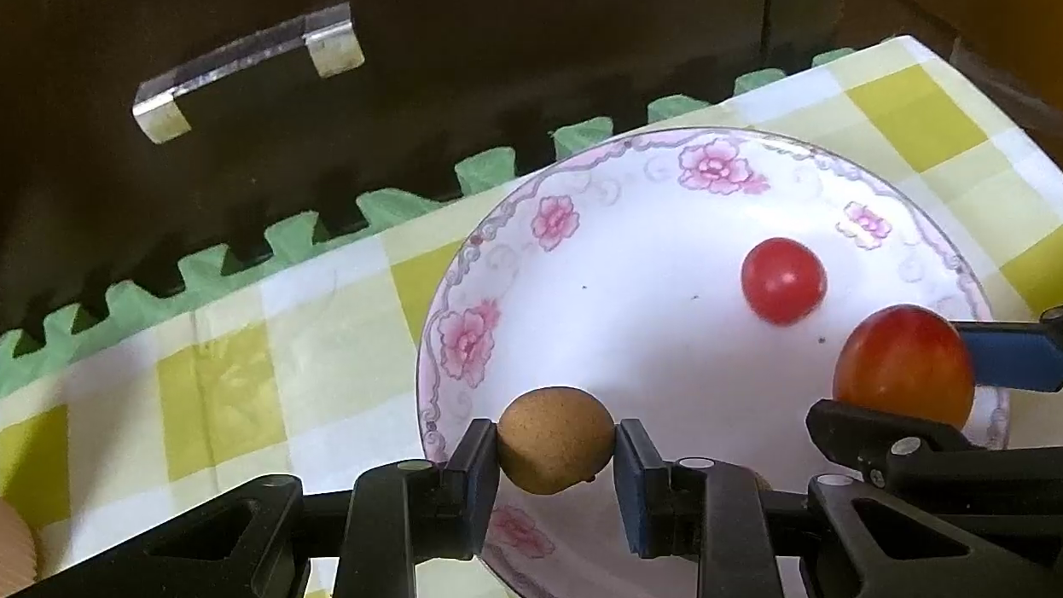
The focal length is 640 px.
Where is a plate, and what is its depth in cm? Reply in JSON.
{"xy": [599, 281], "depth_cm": 22.9}
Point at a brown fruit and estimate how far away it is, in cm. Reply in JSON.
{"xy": [556, 435], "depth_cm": 14.3}
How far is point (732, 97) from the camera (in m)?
0.285
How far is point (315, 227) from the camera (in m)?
0.270
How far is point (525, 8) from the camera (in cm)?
24.0
